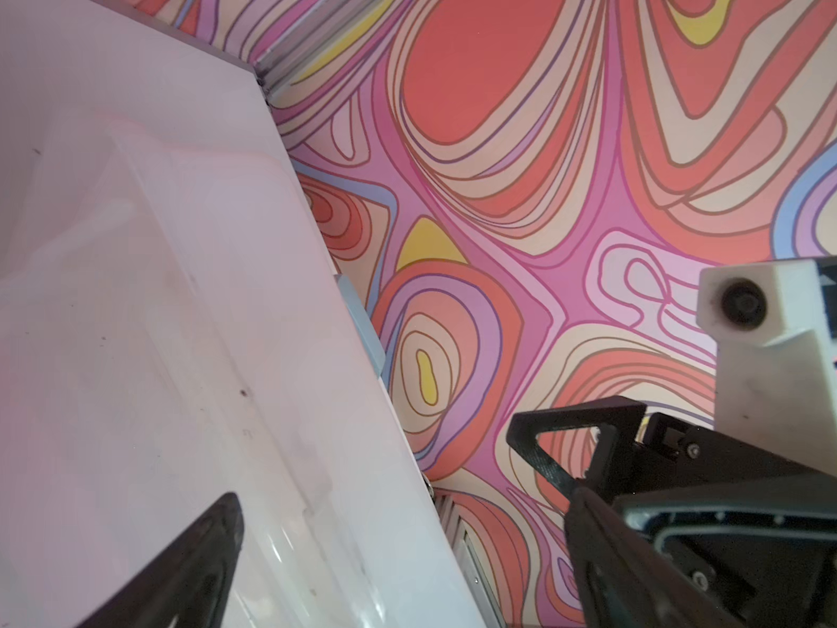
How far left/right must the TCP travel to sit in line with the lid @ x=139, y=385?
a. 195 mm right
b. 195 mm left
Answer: b. 195 mm left
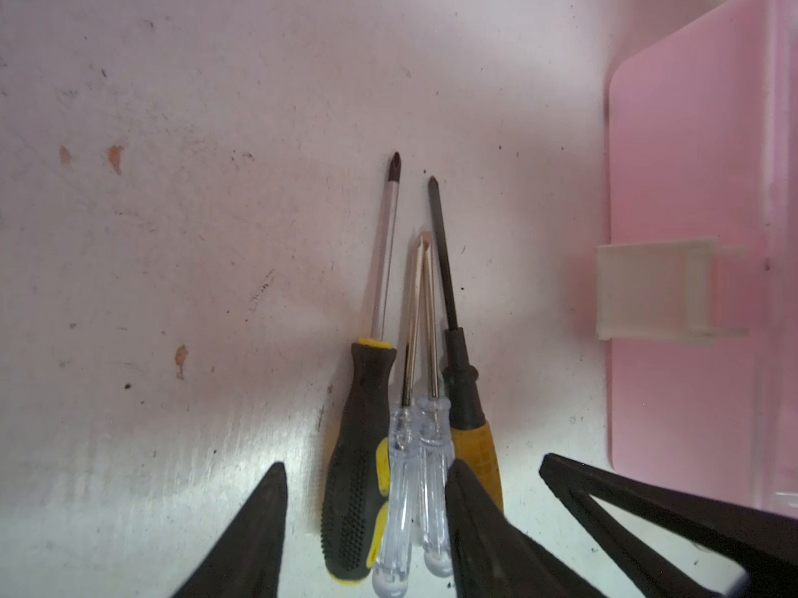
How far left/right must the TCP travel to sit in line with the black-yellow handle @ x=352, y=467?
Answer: 3 mm left.
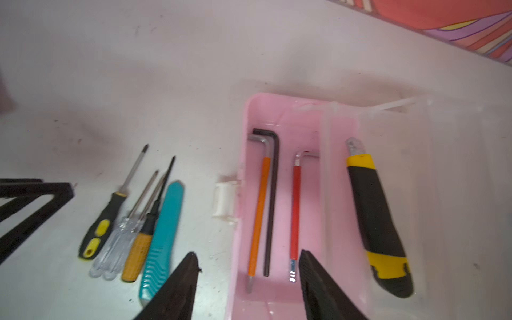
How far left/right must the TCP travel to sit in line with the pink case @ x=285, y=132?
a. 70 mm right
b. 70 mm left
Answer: a. 70 mm right
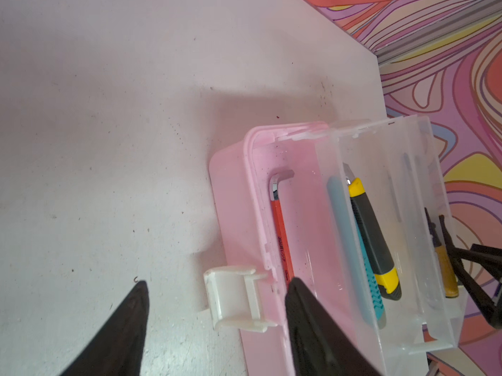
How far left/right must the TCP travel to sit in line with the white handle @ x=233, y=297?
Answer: 17 mm right.
